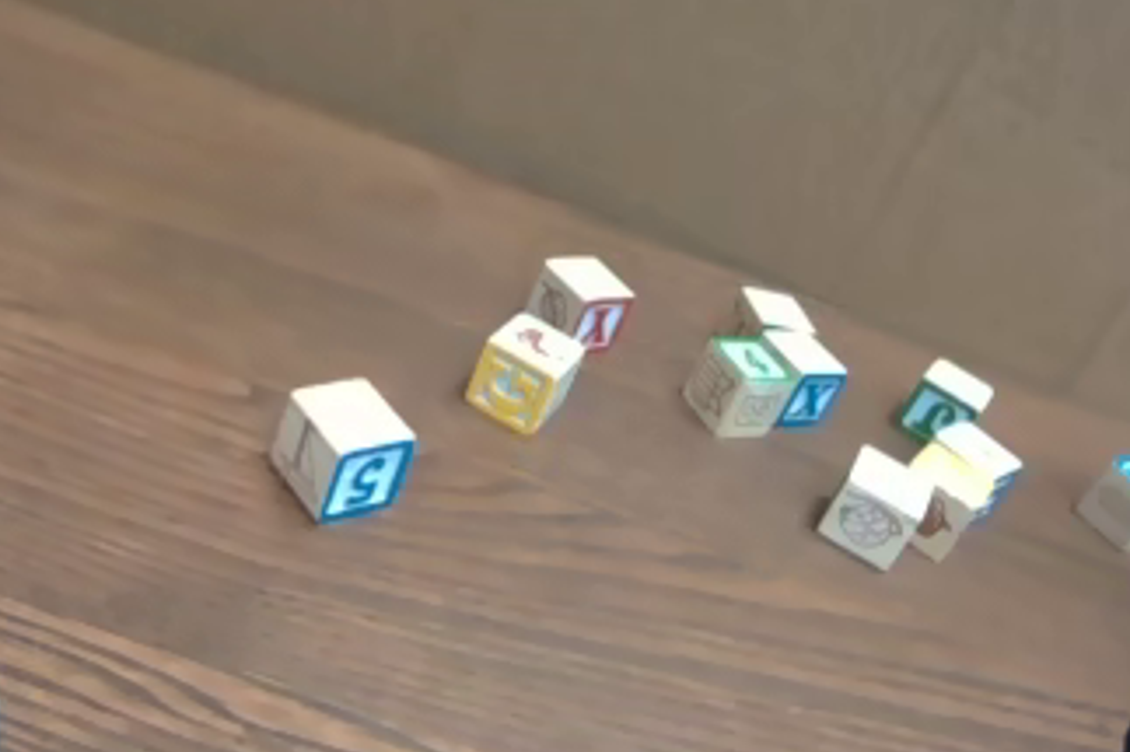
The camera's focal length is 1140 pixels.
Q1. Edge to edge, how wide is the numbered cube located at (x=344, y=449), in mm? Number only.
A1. 39

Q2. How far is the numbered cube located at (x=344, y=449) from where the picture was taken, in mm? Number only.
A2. 338

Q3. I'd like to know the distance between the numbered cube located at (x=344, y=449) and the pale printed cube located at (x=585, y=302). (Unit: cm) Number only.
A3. 16.1

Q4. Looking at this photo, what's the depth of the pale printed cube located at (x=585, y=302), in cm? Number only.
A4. 47.0

